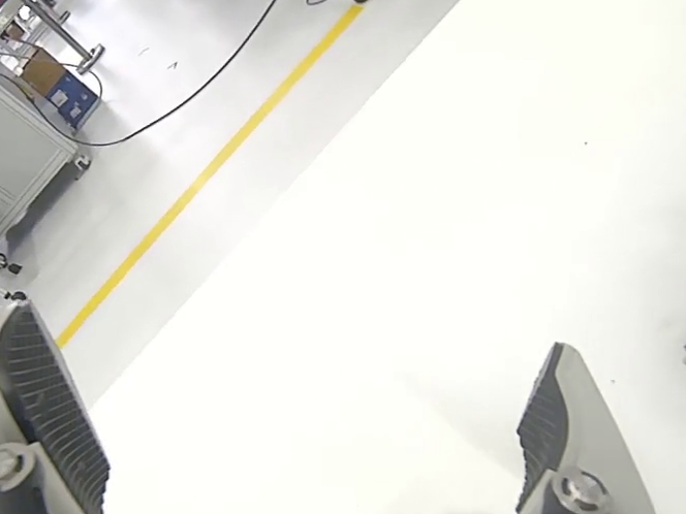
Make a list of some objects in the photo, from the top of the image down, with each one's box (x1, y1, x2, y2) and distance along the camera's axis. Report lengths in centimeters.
1. cardboard box: [21, 47, 66, 98]; 337.3 cm
2. blue box: [45, 72, 99, 127]; 352.6 cm

